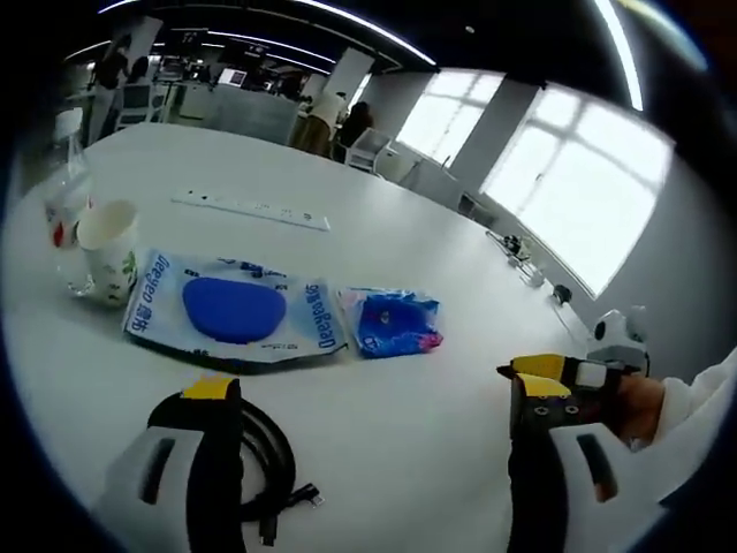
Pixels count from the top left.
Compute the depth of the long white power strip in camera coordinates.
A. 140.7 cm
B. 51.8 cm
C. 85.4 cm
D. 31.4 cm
D
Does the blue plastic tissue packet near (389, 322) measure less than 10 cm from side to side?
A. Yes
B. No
A
